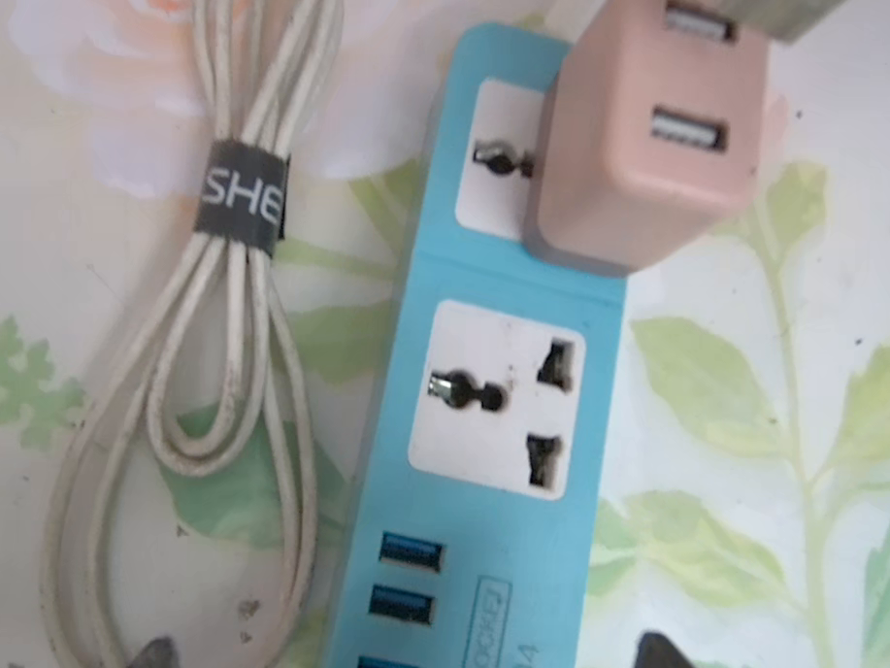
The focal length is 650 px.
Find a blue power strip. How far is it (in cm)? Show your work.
Position in the image: (450, 651)
Edge pixels: (374, 418), (602, 453)
Size in pixels = sqrt((602 - 374)**2 + (453 - 418)**2) = 231 px
Real size ~ 4.9 cm
Distance = focal length * real size / size in pixels = 650 * 4.9 / 231 = 13.8 cm
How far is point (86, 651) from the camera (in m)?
0.148
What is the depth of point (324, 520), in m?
0.159
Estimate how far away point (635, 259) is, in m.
0.128
